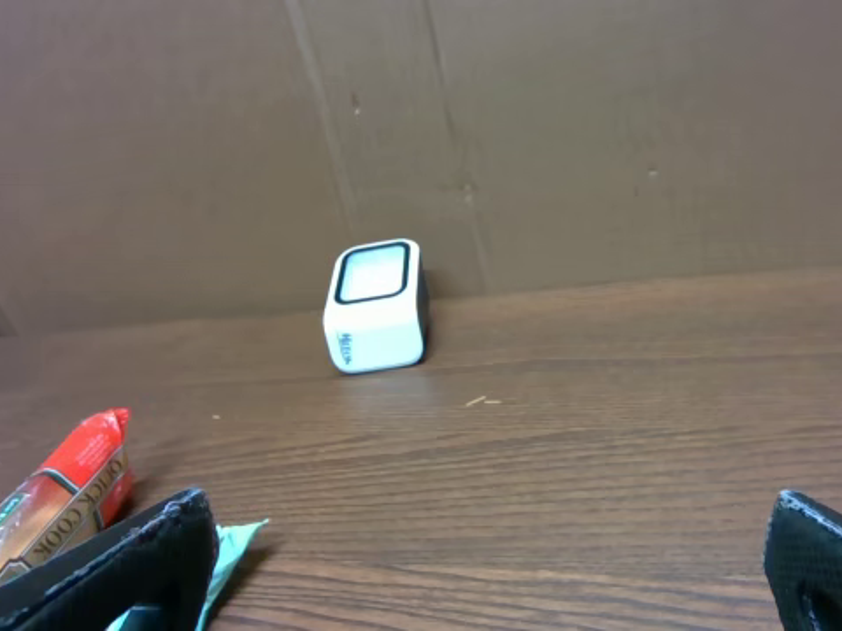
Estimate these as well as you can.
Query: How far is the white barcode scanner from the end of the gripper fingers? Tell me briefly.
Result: approx 43.7 cm
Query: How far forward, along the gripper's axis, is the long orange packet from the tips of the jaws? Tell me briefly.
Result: 19.8 cm or so.
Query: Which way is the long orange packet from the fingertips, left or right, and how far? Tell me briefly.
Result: Should be 26.9 cm to the left.
